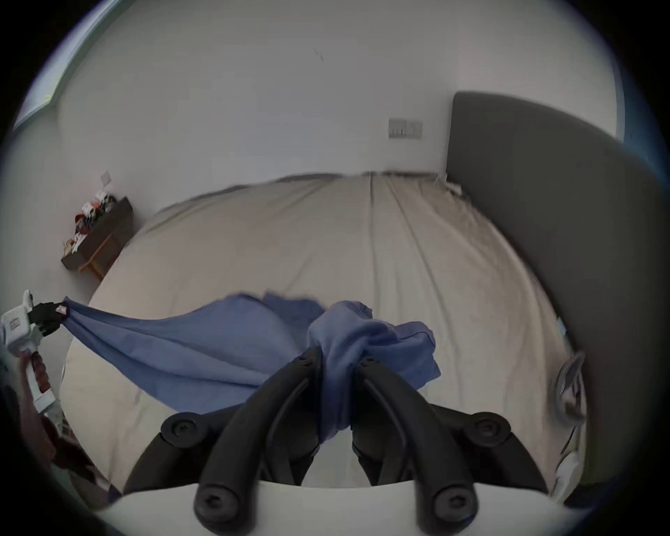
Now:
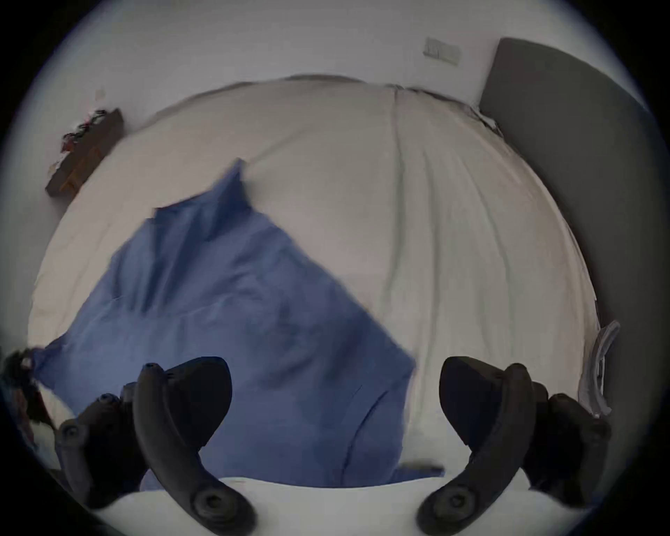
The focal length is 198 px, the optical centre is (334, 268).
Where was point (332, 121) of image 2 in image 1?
[322, 249]
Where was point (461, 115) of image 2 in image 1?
[428, 192]
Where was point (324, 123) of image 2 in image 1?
[316, 252]
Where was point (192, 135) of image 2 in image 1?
[213, 259]
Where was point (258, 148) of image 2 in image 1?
[273, 285]
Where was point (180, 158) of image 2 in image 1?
[210, 286]
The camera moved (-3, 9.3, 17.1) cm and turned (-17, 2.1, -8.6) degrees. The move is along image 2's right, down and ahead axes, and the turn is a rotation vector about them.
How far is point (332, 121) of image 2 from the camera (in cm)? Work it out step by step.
In image 1: (322, 249)
Lens distortion: too large to triangulate
Depth by eye ≈ 35.5 cm
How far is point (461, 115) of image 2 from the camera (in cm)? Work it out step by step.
In image 1: (428, 192)
Lens distortion: too large to triangulate
Depth by eye ≈ 51.0 cm
